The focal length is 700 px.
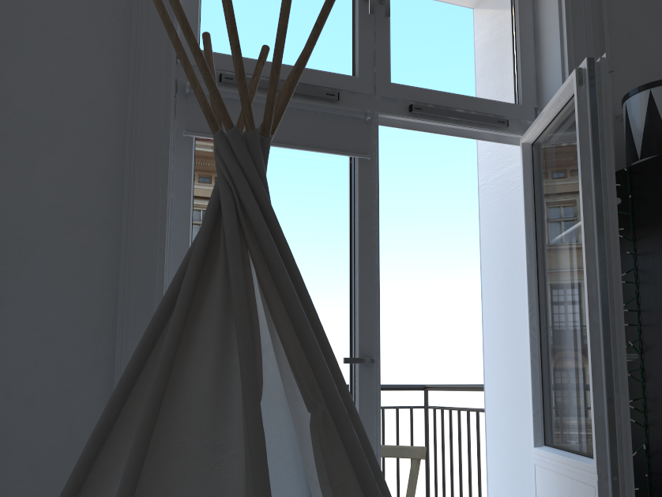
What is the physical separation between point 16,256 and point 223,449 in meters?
0.92

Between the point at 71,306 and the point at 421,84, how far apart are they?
130 cm

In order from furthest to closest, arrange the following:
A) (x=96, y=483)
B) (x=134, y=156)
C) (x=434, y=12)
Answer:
(x=434, y=12) > (x=134, y=156) > (x=96, y=483)

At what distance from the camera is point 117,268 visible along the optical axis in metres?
1.74

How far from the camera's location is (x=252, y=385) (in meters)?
0.97

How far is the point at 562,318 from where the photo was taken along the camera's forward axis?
6.64ft

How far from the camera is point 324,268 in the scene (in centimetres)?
208

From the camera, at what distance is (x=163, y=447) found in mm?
985

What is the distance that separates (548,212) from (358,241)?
0.60 m

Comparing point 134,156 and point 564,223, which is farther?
point 564,223

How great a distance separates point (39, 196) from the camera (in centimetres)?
171

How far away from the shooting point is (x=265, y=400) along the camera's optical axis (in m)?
1.24

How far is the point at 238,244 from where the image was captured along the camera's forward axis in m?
1.10

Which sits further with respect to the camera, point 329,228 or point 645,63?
point 645,63

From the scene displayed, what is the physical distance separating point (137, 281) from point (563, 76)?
1.54m

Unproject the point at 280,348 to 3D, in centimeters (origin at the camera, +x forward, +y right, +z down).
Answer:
(119, -9, 17)

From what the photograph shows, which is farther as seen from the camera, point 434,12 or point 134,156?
point 434,12

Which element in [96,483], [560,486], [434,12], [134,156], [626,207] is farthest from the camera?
[434,12]

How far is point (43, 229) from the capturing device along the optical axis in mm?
1701

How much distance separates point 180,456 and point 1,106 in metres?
1.13

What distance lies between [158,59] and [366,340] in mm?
966

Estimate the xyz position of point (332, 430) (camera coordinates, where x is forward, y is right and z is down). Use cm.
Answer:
(103, 0, 27)

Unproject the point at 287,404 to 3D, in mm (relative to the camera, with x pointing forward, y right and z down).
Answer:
(1266, -78, 285)
